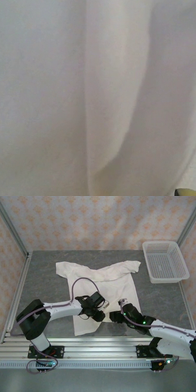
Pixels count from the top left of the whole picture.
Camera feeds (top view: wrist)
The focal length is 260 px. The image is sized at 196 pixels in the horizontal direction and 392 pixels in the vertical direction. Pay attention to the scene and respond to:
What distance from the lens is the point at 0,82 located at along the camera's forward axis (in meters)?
0.110

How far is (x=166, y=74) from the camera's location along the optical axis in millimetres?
113

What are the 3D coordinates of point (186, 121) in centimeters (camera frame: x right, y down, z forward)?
(4.1, 1.1, 11.5)

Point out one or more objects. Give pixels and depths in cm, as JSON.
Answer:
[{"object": "shirt", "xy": [29, 81], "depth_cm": 11.1}]

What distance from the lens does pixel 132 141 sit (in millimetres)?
114

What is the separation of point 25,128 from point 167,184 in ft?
0.220

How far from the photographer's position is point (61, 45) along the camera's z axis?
0.111m

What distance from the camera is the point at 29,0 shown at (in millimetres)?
109

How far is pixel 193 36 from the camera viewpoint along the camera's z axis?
11.4 cm

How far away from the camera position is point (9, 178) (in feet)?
0.370

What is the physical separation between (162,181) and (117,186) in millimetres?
21

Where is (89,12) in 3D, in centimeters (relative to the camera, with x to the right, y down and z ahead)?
(-0.3, -3.6, 11.0)

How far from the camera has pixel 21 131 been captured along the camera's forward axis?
112mm

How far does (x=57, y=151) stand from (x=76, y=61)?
0.039m

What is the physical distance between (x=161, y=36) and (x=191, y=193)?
67 millimetres
